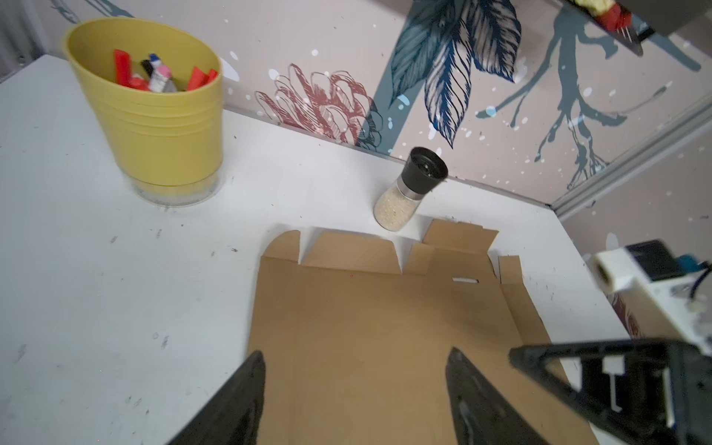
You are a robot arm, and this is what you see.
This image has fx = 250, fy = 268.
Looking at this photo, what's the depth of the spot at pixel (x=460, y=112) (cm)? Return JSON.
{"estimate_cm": 53.6}
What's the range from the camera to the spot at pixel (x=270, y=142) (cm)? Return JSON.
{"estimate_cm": 44.7}
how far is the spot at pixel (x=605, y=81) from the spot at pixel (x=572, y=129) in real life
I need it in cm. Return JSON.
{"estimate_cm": 10.3}
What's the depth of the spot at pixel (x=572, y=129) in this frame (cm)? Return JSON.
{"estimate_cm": 57.4}
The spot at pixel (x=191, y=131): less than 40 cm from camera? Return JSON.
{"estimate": true}
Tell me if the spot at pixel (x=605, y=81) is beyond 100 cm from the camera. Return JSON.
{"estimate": false}
